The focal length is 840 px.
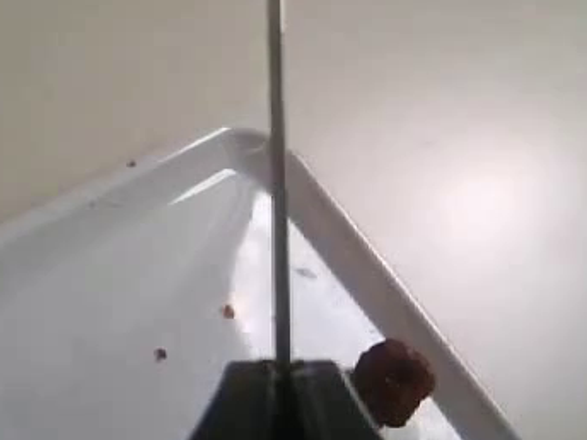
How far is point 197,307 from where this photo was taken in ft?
0.915

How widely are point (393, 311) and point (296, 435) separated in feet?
0.781

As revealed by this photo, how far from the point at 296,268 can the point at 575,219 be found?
218 mm

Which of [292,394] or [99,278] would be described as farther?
[99,278]

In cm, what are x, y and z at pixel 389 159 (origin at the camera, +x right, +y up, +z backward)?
(4.5, 2.8, -39.0)

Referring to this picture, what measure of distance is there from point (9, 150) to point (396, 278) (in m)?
0.156

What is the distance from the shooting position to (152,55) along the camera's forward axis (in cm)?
32.9

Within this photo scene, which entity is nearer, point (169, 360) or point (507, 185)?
point (169, 360)

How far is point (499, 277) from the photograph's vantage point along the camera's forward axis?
15.60 inches

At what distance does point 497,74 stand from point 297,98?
175 mm

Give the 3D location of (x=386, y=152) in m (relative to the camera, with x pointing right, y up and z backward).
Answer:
(0.043, 0.031, -0.391)

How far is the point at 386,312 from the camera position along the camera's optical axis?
0.331 m

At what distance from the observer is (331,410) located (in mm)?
100

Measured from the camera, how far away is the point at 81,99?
295mm

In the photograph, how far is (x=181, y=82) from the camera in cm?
33.1

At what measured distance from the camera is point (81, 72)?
0.302m

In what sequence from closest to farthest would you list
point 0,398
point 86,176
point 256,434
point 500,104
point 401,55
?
point 256,434 < point 0,398 < point 86,176 < point 401,55 < point 500,104

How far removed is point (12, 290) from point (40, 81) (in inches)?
3.26

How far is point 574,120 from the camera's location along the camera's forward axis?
0.528m

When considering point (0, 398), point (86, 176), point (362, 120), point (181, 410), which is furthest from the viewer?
point (362, 120)

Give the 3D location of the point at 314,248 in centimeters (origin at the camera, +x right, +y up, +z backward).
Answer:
(0.8, -1.1, -32.7)

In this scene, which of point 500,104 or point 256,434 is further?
point 500,104

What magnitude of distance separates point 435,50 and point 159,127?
0.211 m
